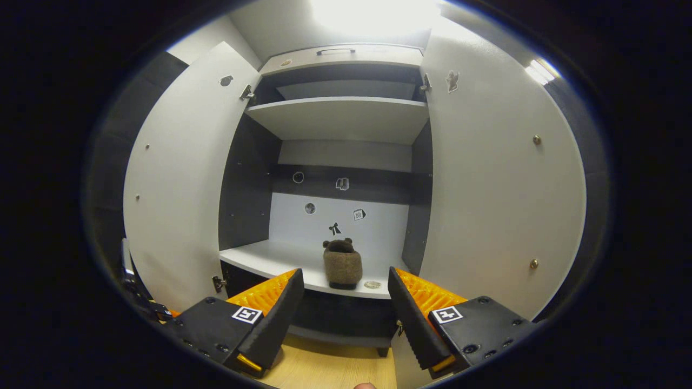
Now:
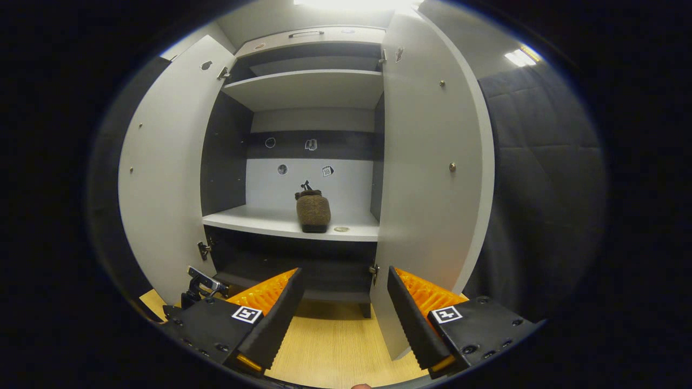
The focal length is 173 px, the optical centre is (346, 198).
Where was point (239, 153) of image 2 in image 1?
[264, 186]
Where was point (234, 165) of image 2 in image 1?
[257, 198]
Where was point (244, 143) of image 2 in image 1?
[270, 176]
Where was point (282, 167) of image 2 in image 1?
[310, 206]
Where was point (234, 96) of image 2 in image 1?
[260, 121]
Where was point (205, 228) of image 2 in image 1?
[222, 263]
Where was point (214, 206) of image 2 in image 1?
[234, 240]
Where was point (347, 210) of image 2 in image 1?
[379, 260]
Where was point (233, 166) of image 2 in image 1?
[257, 200]
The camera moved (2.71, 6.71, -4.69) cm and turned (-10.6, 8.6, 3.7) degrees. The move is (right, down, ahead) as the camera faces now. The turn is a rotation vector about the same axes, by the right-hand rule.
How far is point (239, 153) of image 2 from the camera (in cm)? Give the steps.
Same point in image 1: (264, 186)
Lens distortion: too large to triangulate
Depth ≈ 56.6 cm
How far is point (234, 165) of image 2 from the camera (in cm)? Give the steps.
Same point in image 1: (257, 198)
Lens distortion: too large to triangulate
Depth ≈ 54.3 cm
